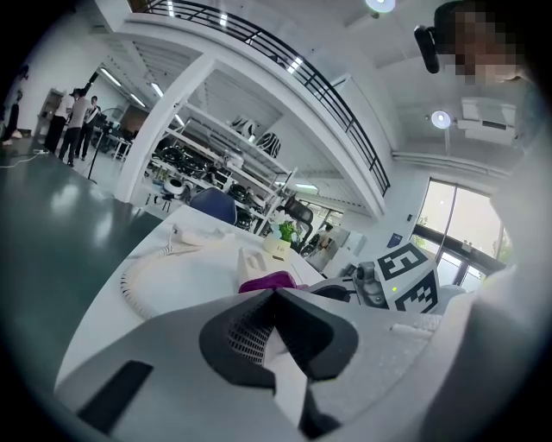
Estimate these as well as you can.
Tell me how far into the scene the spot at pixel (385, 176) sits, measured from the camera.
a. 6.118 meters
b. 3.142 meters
b.
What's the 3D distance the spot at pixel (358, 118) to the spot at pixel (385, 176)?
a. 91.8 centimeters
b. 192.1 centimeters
b.
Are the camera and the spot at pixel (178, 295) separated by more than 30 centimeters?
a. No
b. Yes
a.
